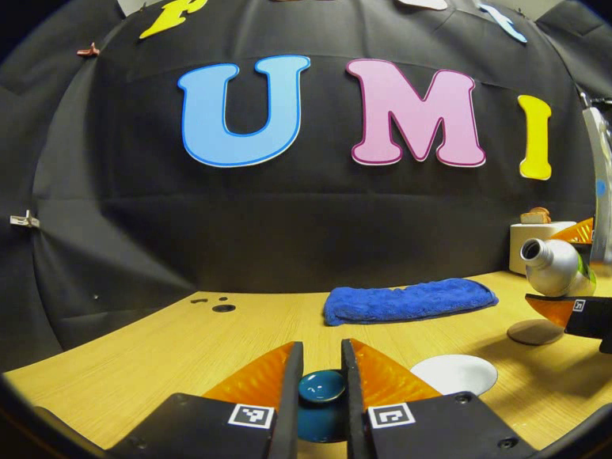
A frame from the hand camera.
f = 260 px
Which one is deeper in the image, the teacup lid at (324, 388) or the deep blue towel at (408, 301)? The deep blue towel.
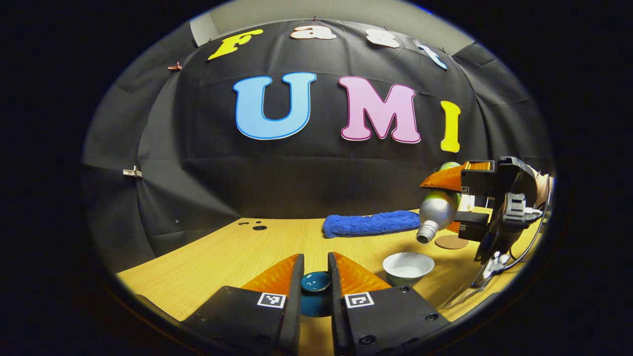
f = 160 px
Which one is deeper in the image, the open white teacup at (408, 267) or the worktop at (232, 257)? The worktop.
